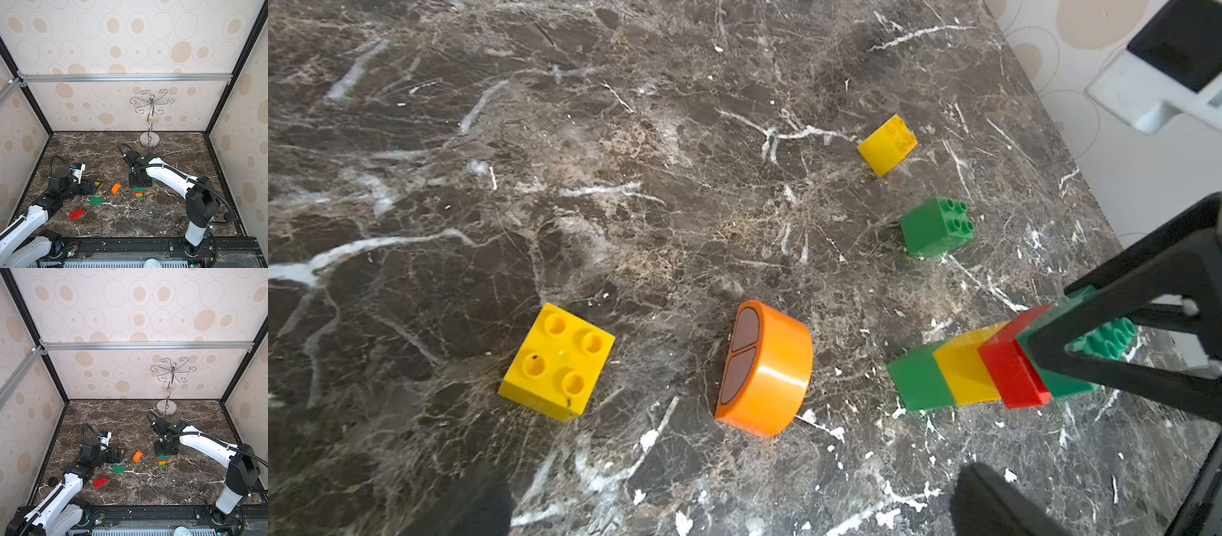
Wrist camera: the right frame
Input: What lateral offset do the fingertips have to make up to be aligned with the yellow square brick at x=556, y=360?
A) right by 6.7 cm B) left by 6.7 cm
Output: B) left by 6.7 cm
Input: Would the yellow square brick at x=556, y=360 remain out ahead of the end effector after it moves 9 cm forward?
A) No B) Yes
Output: A) No
